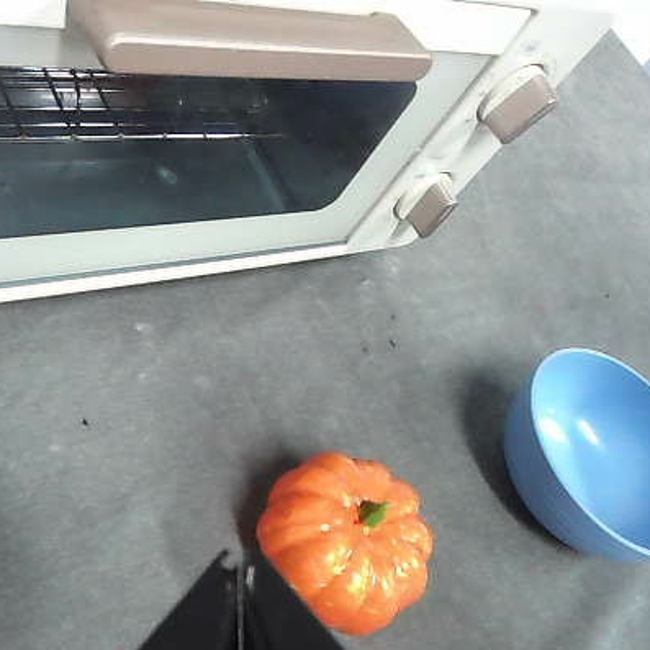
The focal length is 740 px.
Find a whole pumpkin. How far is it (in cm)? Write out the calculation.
Location: (344, 532)
Endpoints: (296, 468), (408, 605)
Apparent span = √((408 - 296)² + (605 - 468)²) = 177 px
Actual span ≈ 8.0 cm
Depth = focal length · actual span / apparent span = 740 · 8.0 / 177 = 33.4 cm
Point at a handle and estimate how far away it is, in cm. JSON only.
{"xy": [139, 36], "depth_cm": 21.8}
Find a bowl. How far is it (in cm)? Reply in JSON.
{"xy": [606, 462], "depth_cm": 50.0}
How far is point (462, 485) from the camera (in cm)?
45.1
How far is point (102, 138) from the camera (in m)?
0.43
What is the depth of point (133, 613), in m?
0.33
